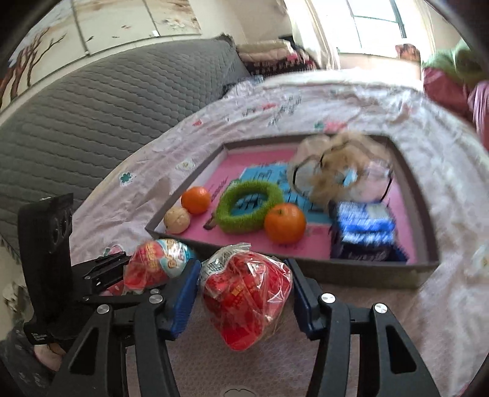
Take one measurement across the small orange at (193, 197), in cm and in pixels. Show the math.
Real size ~ 3.8 cm
Endpoints: (186, 190), (206, 210)
Apparent size = sqrt((206 - 186)**2 + (210 - 190)**2) = 28 px
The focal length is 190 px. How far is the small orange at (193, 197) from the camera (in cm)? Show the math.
Distance = focal length * real size / apparent size = 190 * 3.8 / 28 = 25.8 cm
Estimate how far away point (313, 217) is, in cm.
18.2
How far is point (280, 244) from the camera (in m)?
0.172
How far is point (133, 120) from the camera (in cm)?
66.0
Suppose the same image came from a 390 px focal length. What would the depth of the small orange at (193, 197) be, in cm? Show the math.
Distance = focal length * real size / apparent size = 390 * 3.8 / 28 = 52.9 cm
